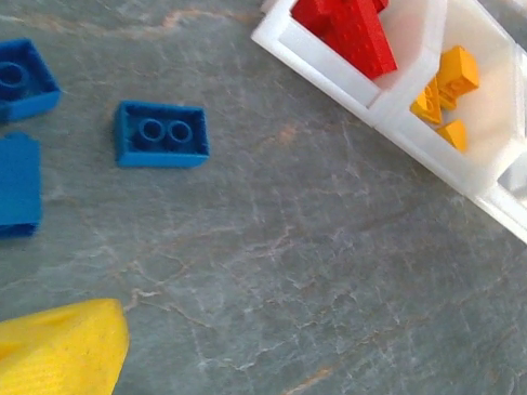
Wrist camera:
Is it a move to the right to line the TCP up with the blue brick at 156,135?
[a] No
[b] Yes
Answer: a
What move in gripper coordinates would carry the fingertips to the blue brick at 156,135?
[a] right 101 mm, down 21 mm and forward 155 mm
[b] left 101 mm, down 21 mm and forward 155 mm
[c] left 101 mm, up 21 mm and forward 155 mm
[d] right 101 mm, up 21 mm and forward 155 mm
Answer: b
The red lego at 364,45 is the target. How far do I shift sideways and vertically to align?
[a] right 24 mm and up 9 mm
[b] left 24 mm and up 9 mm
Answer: a
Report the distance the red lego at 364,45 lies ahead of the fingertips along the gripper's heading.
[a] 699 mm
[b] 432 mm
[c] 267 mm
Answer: c
